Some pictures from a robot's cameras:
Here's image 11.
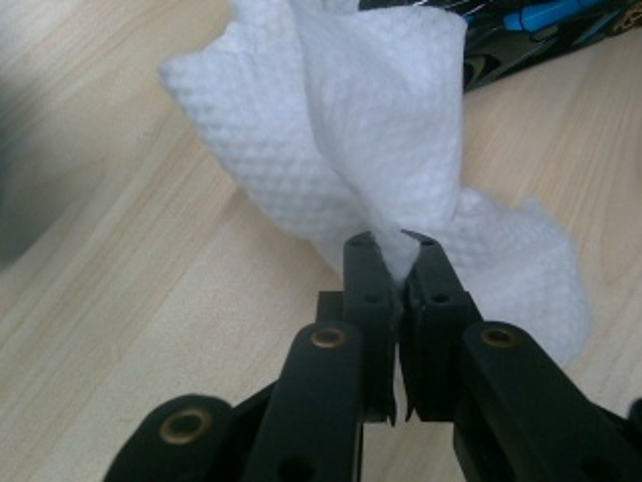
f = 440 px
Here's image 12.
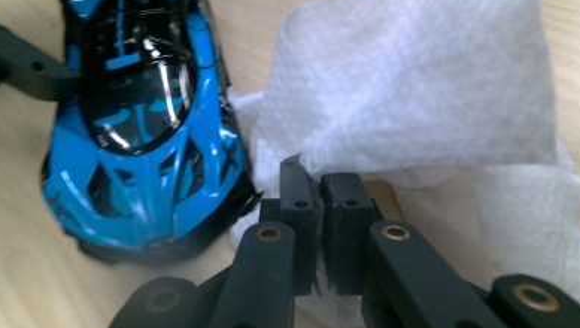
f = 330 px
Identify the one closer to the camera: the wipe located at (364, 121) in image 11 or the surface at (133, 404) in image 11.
the wipe located at (364, 121) in image 11
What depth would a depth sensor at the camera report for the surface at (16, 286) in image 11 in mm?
roughly 139 mm
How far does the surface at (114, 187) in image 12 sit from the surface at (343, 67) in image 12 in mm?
roughly 81 mm
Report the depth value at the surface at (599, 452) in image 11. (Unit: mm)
roughly 41 mm
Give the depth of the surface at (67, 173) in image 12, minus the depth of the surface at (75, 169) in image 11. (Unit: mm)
-49 mm
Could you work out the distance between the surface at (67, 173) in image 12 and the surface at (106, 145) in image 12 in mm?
roughly 15 mm
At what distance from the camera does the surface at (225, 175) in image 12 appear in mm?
roughly 104 mm
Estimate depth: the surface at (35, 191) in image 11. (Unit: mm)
roughly 149 mm
